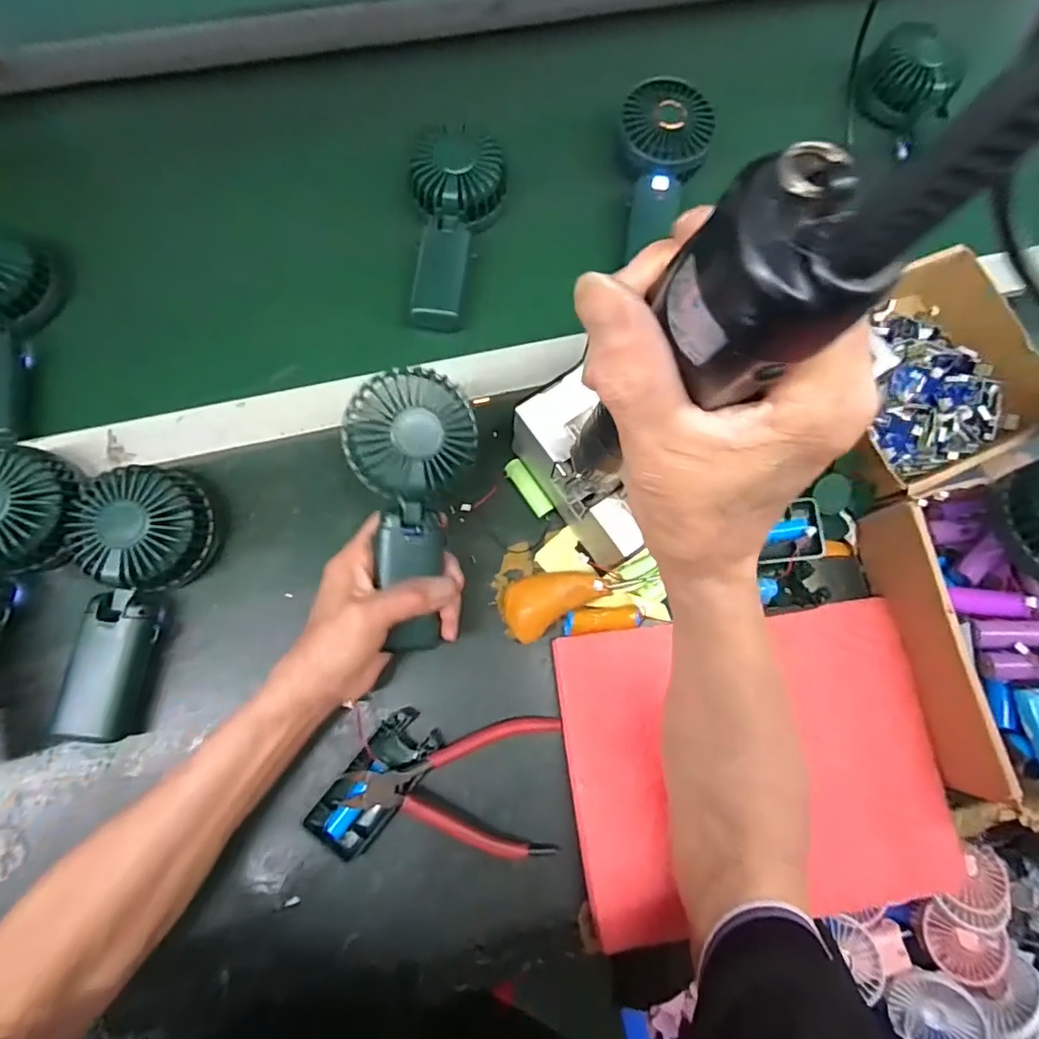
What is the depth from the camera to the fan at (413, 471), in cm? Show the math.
Edge pixels: (376, 374), (437, 644)
True size parallel to the image plane ≈ 18.1 cm
Size in the image = √((437 − 376)² + (644 − 374)²) = 277 px
Focal length ≈ 540 px
Depth = focal length × true size / size in the image = 540 × 18.1 / 277 = 35.3 cm
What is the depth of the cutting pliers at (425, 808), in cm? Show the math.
Edge pixels: (344, 803), (561, 723)
True size parallel to the image plane ≈ 15.5 cm
Size in the image = √((561 − 344)² + (803 − 723)²) = 231 px
Depth = focal length × true size / size in the image = 540 × 15.5 / 231 = 36.2 cm
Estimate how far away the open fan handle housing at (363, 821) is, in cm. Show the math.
Edge pixels: (419, 712), (318, 839)
True size parallel to the image plane ≈ 11.1 cm
Size in the image = √((419 − 318)² + (839 − 712)²) = 162 px
Depth = focal length × true size / size in the image = 540 × 11.1 / 162 = 37.0 cm
